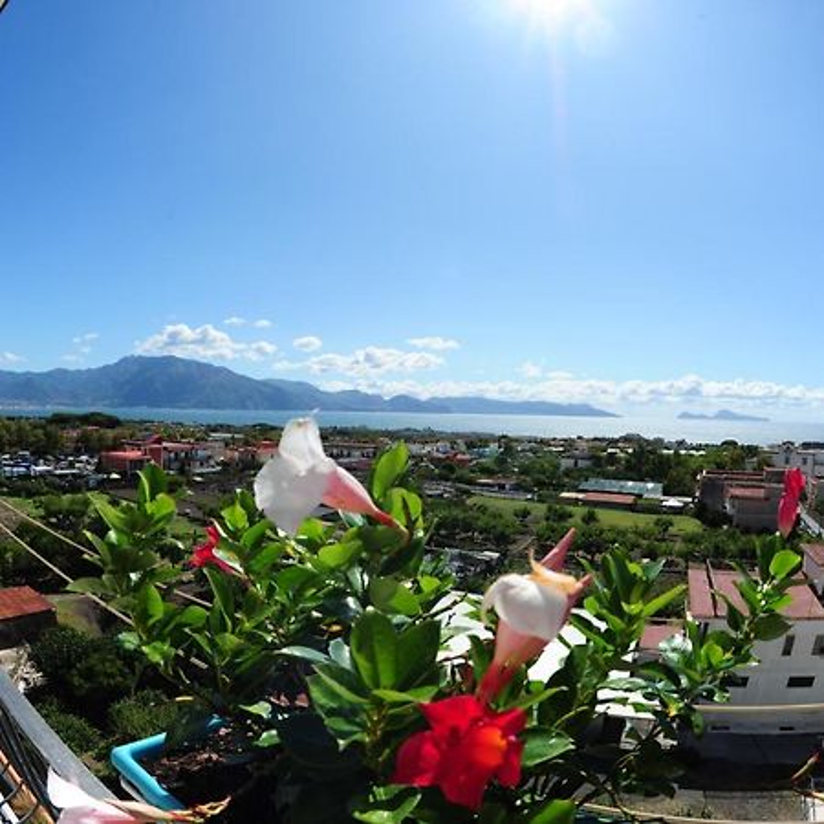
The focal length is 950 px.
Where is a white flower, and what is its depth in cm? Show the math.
Location: (308, 480)
Opposite edges: (268, 462), (396, 524)
Span in the image = √((396 - 268)² + (524 - 462)²) = 142 px
Real span ≈ 7.9 cm
Depth = focal length × real span / span in the image = 950 × 7.9 / 142 = 52.9 cm
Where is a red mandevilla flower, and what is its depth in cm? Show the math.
Location: (462, 749)
Opposite edges: (392, 775), (522, 729)
Span in the image = √((522 - 392)² + (775 - 729)²) = 138 px
Real span ≈ 6.6 cm
Depth = focal length × real span / span in the image = 950 × 6.6 / 138 = 45.4 cm
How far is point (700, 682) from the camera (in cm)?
70.9
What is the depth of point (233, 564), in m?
0.706
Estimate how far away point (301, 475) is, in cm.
52.7
